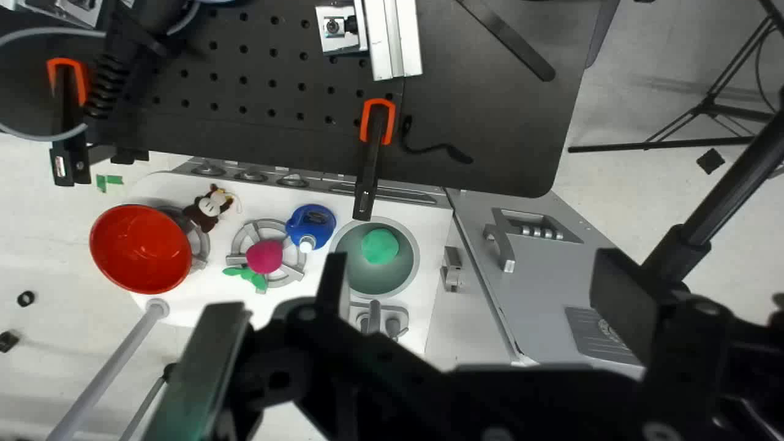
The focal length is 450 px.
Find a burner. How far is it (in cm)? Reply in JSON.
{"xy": [197, 237], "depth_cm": 77.6}
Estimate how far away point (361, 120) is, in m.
0.431
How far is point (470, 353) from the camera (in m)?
0.588
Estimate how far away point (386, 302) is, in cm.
87.3
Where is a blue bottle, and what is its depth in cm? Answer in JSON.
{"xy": [311, 222], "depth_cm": 72.3}
